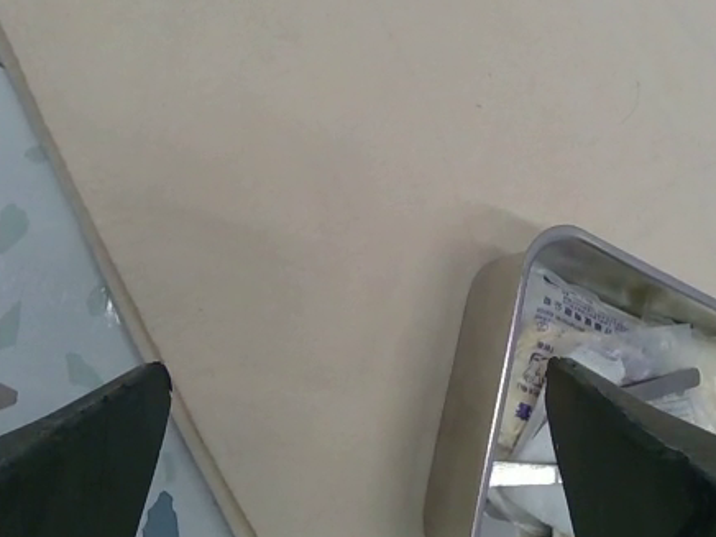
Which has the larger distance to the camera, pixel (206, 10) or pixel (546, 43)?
Pixel (546, 43)
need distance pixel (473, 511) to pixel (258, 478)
8.4 cm
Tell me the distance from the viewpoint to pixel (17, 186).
22.2 cm
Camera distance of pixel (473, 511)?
24.7 cm
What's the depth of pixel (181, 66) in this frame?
25.2 cm
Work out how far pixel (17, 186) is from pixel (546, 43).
26.7 cm
